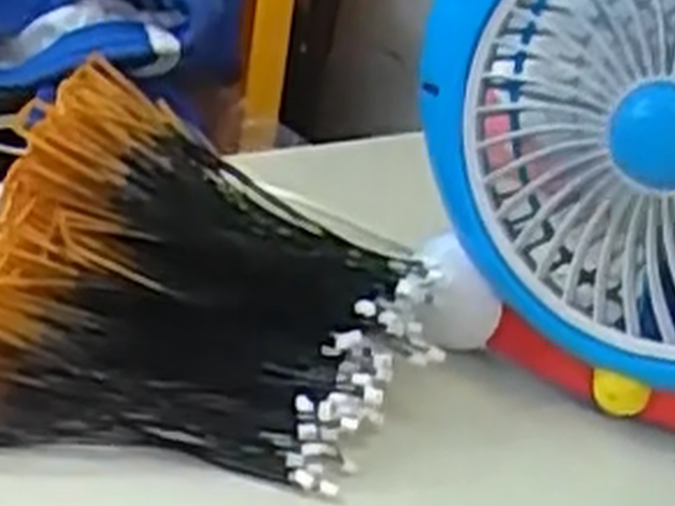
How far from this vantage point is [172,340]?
21.95 inches

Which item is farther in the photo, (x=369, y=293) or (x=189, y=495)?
(x=369, y=293)

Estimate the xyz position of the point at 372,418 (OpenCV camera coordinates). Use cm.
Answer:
(1.4, 6.9, 55.7)

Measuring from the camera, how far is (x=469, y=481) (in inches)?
21.15

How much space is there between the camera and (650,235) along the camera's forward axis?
0.566 m

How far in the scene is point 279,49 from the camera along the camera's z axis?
1090 millimetres

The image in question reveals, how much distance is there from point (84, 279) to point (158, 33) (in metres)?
0.446

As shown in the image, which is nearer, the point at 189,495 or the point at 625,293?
the point at 189,495

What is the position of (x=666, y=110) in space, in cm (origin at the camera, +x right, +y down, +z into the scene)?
(12.8, -5.6, 51.5)

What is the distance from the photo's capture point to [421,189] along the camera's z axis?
93.3cm

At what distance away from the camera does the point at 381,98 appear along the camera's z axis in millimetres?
1133

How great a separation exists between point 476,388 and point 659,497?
105 mm

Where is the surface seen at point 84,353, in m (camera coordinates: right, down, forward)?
(-0.106, 0.042, 0.552)

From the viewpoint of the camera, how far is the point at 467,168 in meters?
0.583

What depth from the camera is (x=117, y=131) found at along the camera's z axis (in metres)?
0.567

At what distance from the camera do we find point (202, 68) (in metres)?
1.036

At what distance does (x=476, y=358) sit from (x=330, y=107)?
0.560 m

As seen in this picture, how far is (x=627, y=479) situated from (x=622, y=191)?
0.118 metres

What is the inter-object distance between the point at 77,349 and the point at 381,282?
132 millimetres

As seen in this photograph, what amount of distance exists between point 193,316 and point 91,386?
0.170 ft
